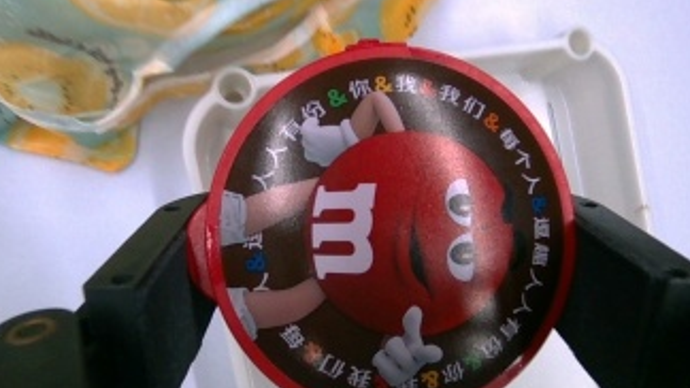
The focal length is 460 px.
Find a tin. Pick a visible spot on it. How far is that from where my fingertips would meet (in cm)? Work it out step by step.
Where the fingertips would meet: at (372, 214), depth ≈ 11.2 cm
Tin: at (384, 241), depth ≈ 7.8 cm
Forward = object depth - fingertip depth = 7.8 - 11.2 = -3.4 cm
Right of the fingertips ≈ -0.1 cm
Down from the fingertips ≈ 0.3 cm
Straight-line distance = √(forward² + right² + down²) = √((-3.4)² + (-0.1)² + 0.3²) = 3.4 cm
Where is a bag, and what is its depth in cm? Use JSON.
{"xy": [96, 26], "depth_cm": 15.1}
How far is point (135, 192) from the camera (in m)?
0.20
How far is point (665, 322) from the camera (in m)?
0.07
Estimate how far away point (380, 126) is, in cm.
7.8
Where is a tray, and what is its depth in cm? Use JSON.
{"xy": [599, 103], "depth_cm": 23.4}
